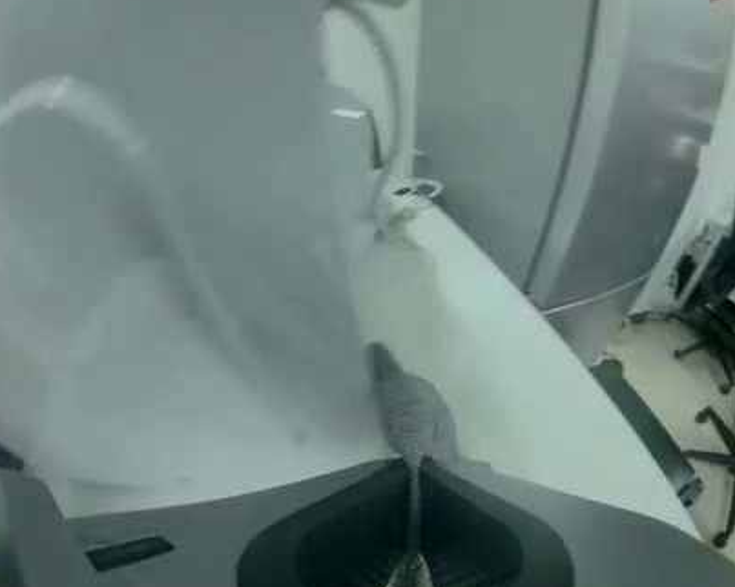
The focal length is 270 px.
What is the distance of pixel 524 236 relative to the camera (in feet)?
1.545

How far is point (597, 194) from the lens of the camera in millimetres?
333

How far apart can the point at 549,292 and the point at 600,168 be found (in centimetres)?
22.9

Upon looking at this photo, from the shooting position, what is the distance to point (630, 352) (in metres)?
1.172

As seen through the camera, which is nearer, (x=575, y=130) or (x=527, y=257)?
(x=575, y=130)

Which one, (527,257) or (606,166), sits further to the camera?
(527,257)

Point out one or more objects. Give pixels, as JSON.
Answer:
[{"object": "grey mesh cloth", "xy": [409, 411]}]

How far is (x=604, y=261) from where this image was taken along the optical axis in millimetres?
441

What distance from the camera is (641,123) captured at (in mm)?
270

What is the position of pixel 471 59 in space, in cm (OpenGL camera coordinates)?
(21.2, 53.7, -49.6)

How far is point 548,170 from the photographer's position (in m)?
0.384

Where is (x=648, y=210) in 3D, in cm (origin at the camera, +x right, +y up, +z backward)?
(58.5, 19.3, -40.0)

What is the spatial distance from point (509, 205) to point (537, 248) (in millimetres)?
115

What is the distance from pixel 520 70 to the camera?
37.9cm

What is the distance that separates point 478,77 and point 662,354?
1.887m

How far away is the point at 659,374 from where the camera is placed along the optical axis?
3.329 ft

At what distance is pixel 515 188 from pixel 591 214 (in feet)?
0.529

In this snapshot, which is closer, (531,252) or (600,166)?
(600,166)
